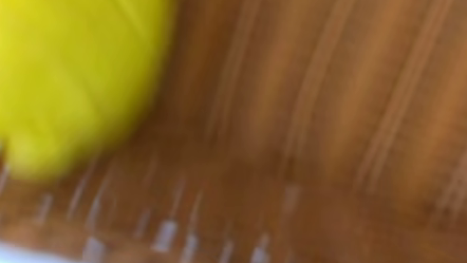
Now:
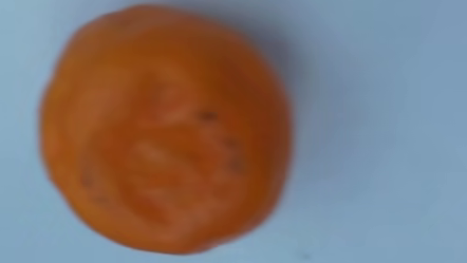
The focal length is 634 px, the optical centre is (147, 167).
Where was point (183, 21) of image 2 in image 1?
out of view
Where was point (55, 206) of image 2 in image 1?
out of view
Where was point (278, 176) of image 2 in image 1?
out of view
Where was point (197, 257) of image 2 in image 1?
out of view
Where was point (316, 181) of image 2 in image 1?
out of view
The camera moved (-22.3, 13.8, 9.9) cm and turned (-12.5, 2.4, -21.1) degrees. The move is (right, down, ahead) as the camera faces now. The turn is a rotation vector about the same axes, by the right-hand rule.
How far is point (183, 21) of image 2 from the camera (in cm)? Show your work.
Match in image 1: out of view, so can't triangulate
Depth by eye ≈ 18.1 cm
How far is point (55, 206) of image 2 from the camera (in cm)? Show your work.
Match in image 1: out of view, so can't triangulate
Depth by eye ≈ 23.8 cm
